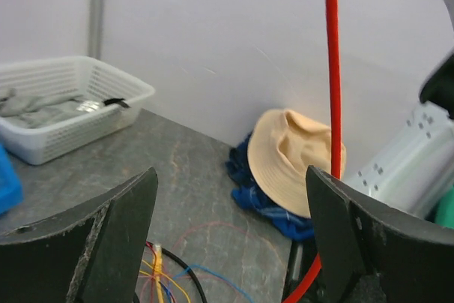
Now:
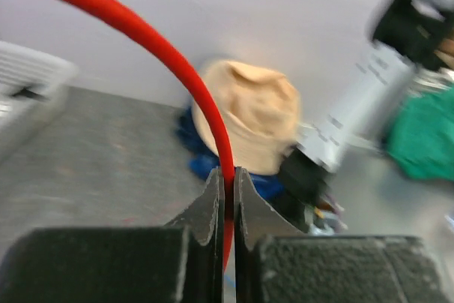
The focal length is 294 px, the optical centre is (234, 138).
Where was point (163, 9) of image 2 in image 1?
[237, 58]
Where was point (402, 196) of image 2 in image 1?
hidden
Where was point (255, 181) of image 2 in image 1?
[291, 219]
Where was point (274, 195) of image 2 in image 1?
[308, 238]
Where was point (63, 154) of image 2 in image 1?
[125, 158]
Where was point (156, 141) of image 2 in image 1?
[205, 166]
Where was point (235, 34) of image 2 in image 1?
[295, 88]
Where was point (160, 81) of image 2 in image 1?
[219, 119]
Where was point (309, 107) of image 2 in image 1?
[353, 169]
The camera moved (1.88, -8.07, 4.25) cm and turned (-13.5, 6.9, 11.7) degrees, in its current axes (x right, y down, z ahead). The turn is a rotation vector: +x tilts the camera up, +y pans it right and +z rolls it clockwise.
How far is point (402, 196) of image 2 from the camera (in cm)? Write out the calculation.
In image 1: hidden, so can't triangulate
Estimated depth ~ 66.2 cm
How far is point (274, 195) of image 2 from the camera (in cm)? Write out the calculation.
In image 1: (308, 238)
Lens distortion: small
Corrected for the turn = (308, 238) rotated by (13.5, -6.9, -11.7) degrees = (280, 152)
Disparity in y = 152 - 195 = -43 px
Pixels from centre = 152 - 138 = 14 px
Depth = (focal length * move down - pixels from centre * move ahead) / disparity = (294 * (-8.07) - 14 * 4.25) / (-43) = (-2372.58 - 59.5) / (-43) = -2432.08 / (-43) = 56.6 cm
